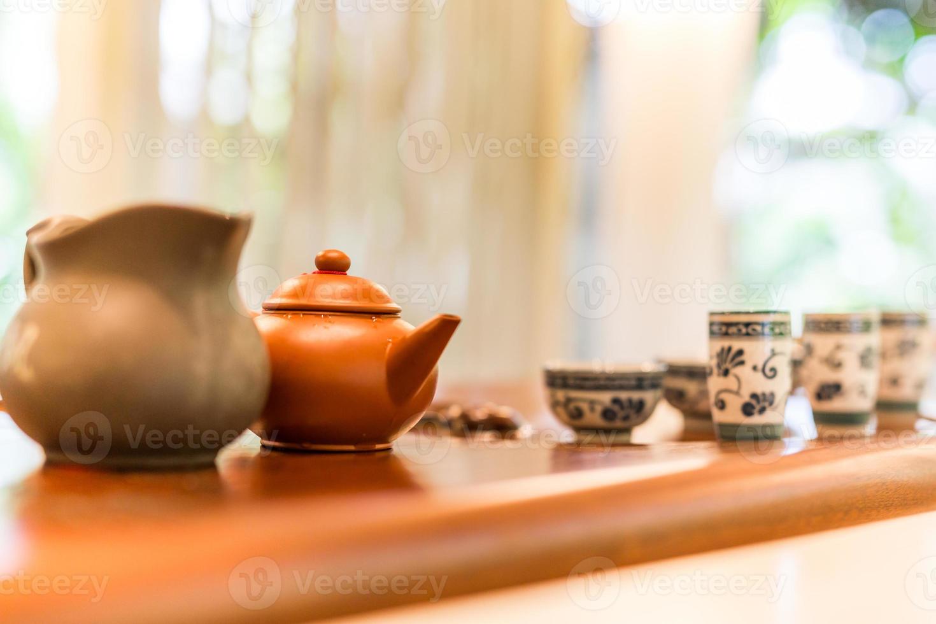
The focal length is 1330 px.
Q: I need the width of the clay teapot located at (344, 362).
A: 3.2 inches
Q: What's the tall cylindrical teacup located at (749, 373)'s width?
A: 1.6 inches
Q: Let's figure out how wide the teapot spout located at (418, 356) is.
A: 0.7 inches
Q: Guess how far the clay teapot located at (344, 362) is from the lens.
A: 21.1 inches
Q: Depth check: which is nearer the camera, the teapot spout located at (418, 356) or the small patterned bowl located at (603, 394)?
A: The teapot spout
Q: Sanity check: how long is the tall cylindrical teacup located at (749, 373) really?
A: 2.4 inches
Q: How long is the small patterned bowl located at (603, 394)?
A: 2.1 inches
